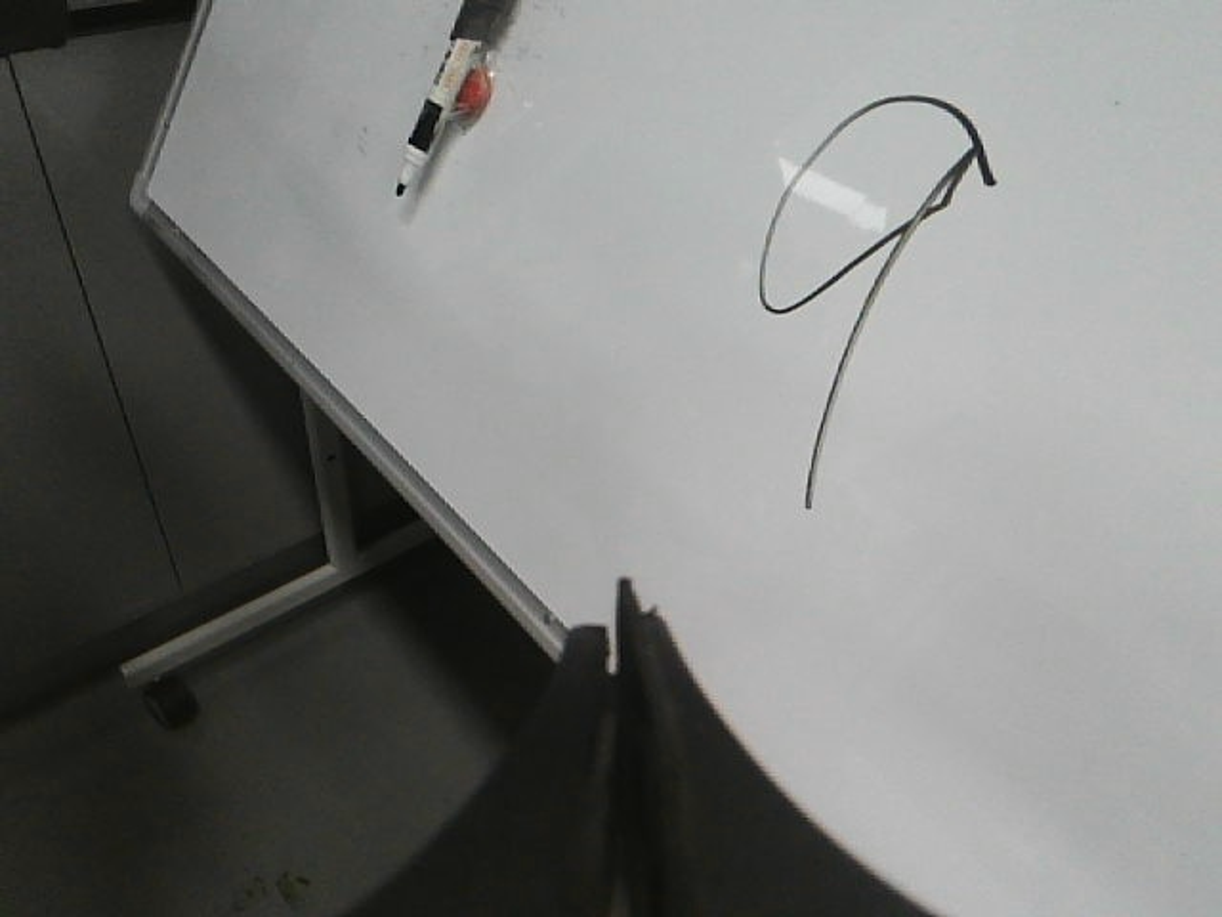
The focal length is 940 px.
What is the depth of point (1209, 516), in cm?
31.5
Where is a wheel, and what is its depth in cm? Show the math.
Pixel: (172, 702)
Endpoints: (155, 680), (184, 723)
Span in pixels = √((184 - 155)² + (723 - 680)²) = 52 px
Actual span ≈ 6.6 cm
Depth = focal length · actual span / span in pixels = 940 · 6.6 / 52 = 119.3 cm
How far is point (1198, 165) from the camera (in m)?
0.325
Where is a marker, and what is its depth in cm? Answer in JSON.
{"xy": [468, 39], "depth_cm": 52.9}
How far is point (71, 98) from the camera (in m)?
0.779
